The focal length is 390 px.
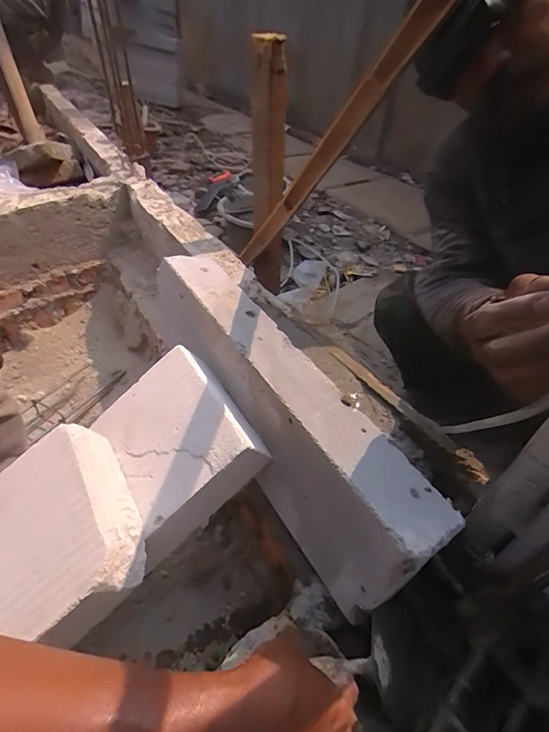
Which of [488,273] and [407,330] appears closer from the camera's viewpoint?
[488,273]

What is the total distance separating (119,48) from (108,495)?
239.1 cm

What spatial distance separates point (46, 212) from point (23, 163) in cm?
46.0

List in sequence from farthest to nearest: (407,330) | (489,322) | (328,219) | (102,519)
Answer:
(328,219) → (407,330) → (102,519) → (489,322)

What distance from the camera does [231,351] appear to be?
0.516m

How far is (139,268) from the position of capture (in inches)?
38.56

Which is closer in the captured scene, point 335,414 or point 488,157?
point 335,414

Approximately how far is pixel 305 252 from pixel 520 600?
53.39 inches

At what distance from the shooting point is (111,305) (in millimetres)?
1024

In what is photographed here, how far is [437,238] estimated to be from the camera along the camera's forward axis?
681mm

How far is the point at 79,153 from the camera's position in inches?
50.67

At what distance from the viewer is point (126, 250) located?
0.986 metres

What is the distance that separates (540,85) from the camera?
1.727 feet

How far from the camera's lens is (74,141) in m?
1.312

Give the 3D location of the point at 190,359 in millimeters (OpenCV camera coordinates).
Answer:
(-117, -10, 539)

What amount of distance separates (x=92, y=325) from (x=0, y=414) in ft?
1.661

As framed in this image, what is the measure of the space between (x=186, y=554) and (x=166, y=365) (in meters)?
0.381

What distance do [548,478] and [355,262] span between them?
49.83 inches

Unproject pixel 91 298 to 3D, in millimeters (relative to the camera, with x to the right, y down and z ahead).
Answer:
(-485, -179, 1026)

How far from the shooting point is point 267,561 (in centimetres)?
65.6

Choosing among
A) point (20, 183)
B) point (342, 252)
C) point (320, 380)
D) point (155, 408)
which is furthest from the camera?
point (342, 252)

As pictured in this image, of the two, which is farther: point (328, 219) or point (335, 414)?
point (328, 219)

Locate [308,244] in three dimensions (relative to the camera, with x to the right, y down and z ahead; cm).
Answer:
(14.1, -50.1, 159.1)
